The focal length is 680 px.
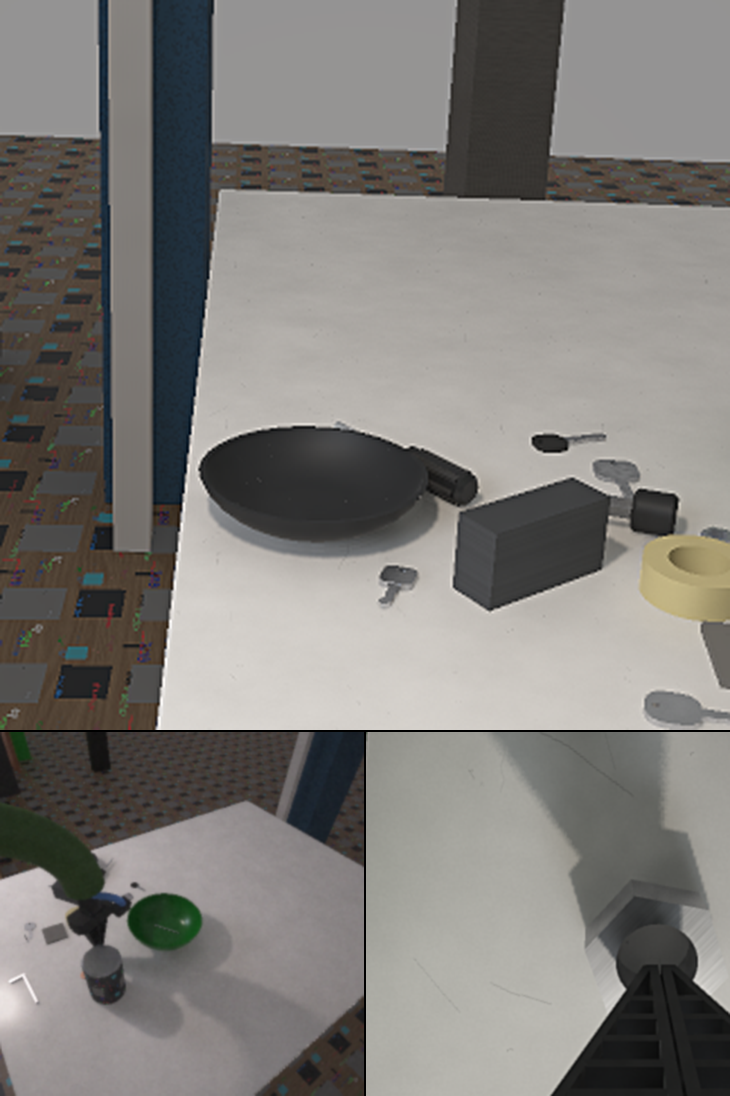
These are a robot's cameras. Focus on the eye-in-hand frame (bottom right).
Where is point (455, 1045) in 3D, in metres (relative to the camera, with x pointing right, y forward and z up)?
(-0.027, 0.199, -0.038)

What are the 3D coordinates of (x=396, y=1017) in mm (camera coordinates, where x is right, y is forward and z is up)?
(-43, 197, -29)

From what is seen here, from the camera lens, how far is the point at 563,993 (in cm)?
19.1

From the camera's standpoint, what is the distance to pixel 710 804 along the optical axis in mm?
173

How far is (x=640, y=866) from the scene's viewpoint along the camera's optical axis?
179mm

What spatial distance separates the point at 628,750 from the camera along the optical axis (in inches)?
6.73

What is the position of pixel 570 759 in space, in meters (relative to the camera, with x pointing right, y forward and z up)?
(0.006, 0.173, 0.039)

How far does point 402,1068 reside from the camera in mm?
202

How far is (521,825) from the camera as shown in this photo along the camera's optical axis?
0.585ft

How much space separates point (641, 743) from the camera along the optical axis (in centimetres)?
17.0

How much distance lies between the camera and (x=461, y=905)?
0.186 metres

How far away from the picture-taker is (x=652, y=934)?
185 mm
